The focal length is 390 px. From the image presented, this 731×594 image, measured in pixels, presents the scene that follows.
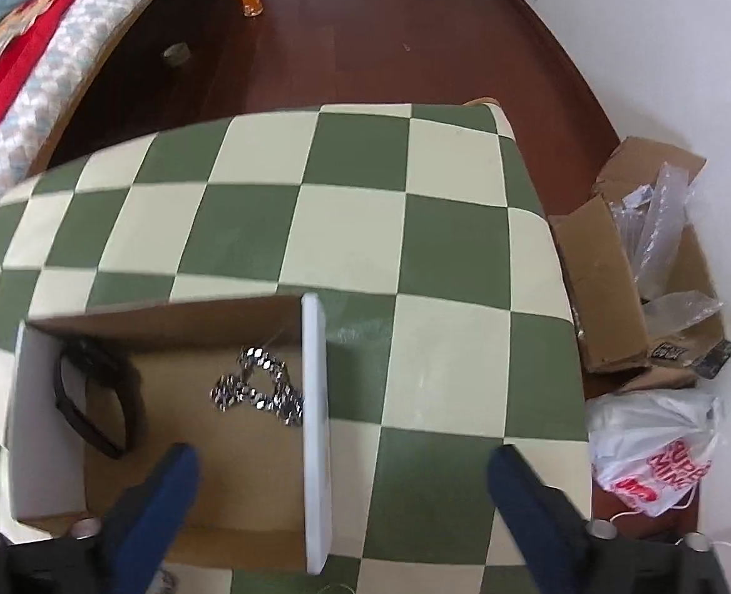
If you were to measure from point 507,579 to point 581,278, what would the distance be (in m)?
0.579

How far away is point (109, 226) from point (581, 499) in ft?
1.340

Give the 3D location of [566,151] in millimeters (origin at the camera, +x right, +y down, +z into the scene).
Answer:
(543, -406, 896)

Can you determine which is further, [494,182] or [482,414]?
[494,182]

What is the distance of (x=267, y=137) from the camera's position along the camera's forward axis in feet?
0.969

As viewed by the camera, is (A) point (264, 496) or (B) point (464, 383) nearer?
(A) point (264, 496)

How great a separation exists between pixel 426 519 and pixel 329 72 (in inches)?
44.01

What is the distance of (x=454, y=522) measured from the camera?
19.4 centimetres

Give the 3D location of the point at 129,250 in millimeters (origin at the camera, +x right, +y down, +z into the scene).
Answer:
(-180, -41, 258)

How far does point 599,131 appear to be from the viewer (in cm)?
89.6

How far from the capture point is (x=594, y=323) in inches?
23.22

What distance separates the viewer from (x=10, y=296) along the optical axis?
246 millimetres

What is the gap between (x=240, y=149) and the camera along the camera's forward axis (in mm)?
291

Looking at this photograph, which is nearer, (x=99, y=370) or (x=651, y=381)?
(x=99, y=370)

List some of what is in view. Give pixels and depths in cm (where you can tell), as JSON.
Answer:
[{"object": "green-and-cream checked table", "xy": [458, 266], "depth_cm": 25.2}, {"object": "shallow cardboard box", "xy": [246, 474], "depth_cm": 20.1}, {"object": "white plastic bag", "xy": [651, 449], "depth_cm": 46.8}, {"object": "black band", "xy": [94, 398]}, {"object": "silver chain", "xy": [256, 388]}]

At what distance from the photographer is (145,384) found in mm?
218

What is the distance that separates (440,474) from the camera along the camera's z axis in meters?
0.205

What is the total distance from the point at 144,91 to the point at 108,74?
32.6cm
